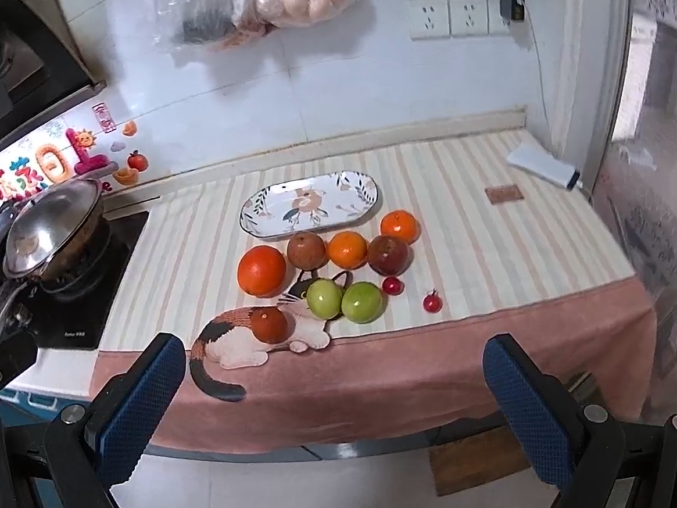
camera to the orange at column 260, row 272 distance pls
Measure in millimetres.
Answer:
550 mm.
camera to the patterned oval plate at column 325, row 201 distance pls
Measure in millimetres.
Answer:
718 mm.
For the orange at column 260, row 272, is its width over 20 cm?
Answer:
No.
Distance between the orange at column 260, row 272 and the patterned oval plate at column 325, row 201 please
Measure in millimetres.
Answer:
230 mm.
